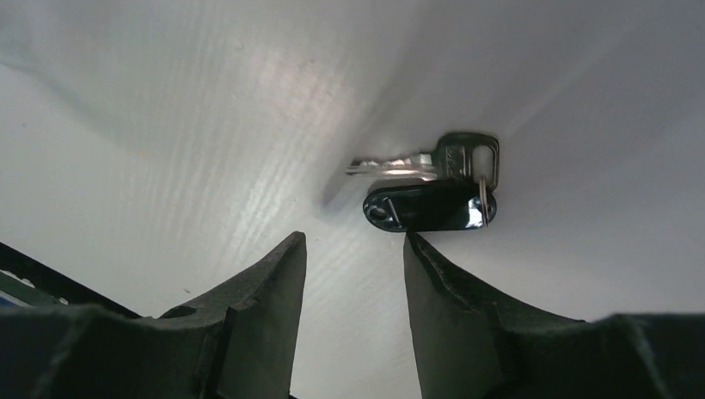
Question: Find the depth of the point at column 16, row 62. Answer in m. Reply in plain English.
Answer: In camera coordinates, the point at column 16, row 62 has a depth of 0.149 meters.

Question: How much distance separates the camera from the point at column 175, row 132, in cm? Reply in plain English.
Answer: The range from the camera to the point at column 175, row 132 is 15.0 centimeters.

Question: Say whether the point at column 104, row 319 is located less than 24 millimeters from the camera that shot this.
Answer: no

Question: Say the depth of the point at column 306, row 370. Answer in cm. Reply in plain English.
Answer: The camera sees the point at column 306, row 370 at a depth of 25.6 centimeters.

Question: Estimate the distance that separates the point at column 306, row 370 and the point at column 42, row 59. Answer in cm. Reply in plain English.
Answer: The distance separating the point at column 306, row 370 and the point at column 42, row 59 is roughly 22.4 centimeters.

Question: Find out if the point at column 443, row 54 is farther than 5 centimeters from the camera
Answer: yes

